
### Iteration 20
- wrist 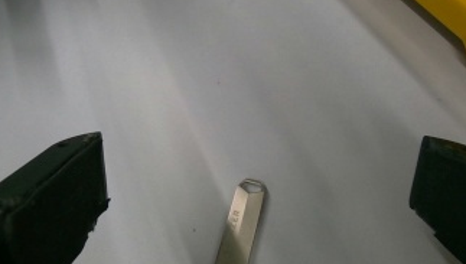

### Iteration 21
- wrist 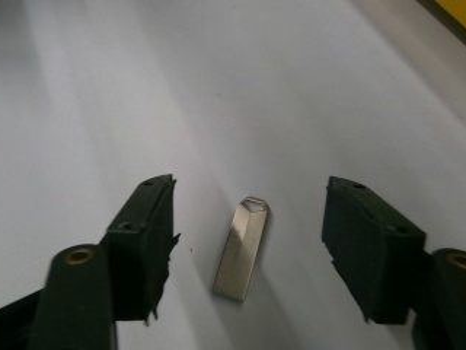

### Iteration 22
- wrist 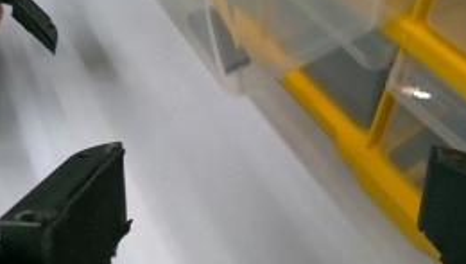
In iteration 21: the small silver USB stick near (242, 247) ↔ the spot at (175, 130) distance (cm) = 6.2
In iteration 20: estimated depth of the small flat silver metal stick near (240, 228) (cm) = 12.9
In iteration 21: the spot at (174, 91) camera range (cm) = 15.5
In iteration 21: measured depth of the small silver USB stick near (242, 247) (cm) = 12.0
